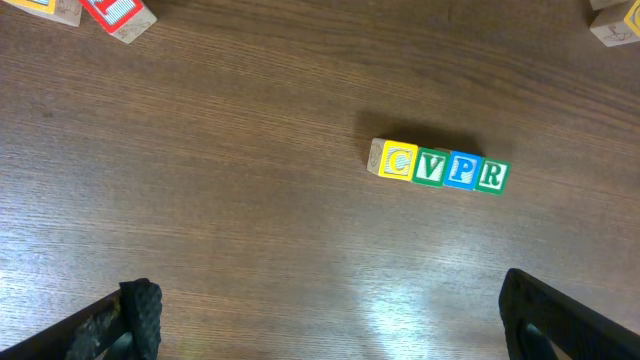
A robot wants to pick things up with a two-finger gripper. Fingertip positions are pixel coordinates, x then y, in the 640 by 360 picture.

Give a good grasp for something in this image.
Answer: [[426, 194], [439, 136]]

